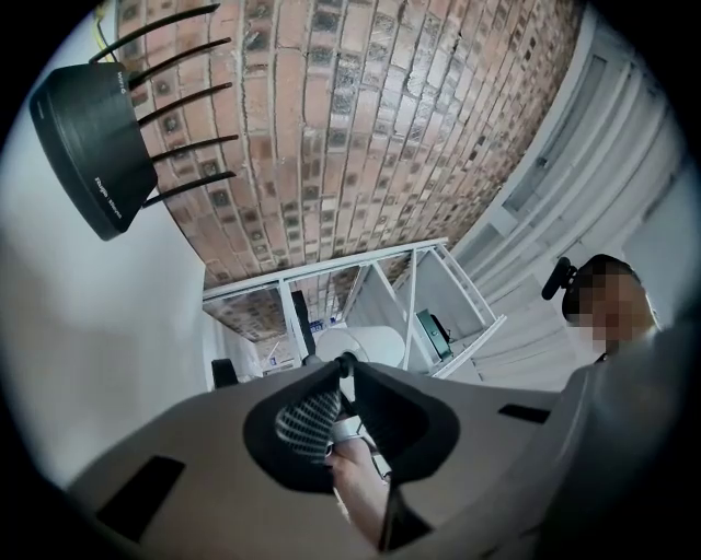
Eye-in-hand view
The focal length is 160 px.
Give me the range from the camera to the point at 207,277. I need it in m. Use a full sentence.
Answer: In camera coordinates, the point at 207,277 has a depth of 0.59 meters.
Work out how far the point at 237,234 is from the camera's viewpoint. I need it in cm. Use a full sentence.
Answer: The point at 237,234 is at a depth of 51 centimeters.
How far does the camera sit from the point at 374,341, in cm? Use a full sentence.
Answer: Looking through the camera, the point at 374,341 is about 34 centimeters away.
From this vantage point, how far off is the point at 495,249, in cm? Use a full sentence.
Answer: The camera sees the point at 495,249 at a depth of 124 centimeters.
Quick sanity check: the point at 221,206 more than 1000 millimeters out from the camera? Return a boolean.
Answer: False
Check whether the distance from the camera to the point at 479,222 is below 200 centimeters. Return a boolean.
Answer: True
